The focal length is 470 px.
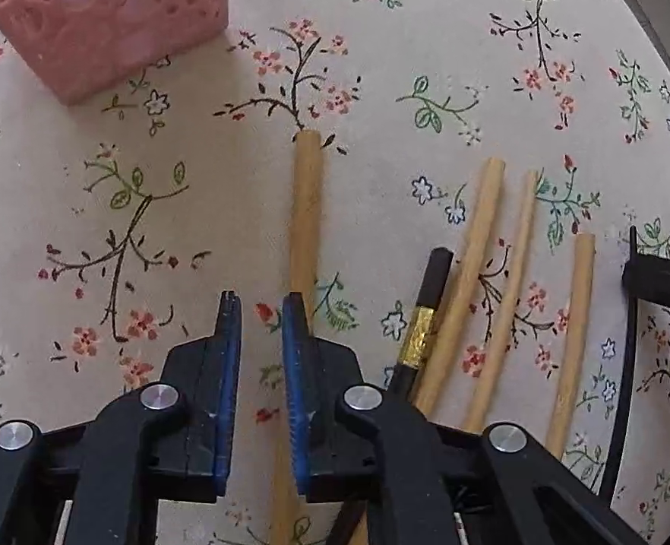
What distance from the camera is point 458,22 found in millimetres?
175

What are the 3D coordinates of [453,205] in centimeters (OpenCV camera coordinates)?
(4.3, -2.3, 16.7)

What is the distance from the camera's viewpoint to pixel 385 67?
0.165 meters

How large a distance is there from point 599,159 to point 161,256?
188mm

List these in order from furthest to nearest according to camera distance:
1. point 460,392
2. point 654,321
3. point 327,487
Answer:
1. point 654,321
2. point 460,392
3. point 327,487

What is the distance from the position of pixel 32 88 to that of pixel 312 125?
10.6cm

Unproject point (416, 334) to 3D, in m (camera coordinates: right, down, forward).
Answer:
(0.027, 0.021, 0.155)

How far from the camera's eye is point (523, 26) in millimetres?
183

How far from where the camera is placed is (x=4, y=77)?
0.133 meters

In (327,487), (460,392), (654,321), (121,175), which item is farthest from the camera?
(654,321)

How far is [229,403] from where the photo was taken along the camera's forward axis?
0.263 ft

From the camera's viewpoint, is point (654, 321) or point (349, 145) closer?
point (349, 145)

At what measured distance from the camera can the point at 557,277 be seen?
17.6cm

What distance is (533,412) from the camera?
0.558 feet

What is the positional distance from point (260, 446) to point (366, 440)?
0.081 m

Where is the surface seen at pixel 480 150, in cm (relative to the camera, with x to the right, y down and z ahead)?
(5.7, -4.5, 17.1)

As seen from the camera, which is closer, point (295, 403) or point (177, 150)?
point (295, 403)

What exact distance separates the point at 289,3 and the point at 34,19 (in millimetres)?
101

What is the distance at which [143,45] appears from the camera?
131 mm

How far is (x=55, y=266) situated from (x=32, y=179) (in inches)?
1.28

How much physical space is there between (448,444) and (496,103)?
0.144 meters

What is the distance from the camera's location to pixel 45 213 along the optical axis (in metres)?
0.136

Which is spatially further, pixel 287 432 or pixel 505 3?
pixel 505 3
